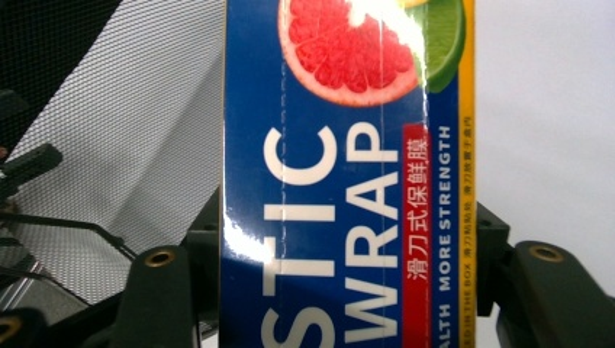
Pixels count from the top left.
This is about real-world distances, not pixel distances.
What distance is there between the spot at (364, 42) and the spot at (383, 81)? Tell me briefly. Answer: roughly 0.4 inches
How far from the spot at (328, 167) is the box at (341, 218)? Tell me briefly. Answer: 0.4 inches or so.
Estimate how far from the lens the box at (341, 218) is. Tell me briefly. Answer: Around 2.6 inches.
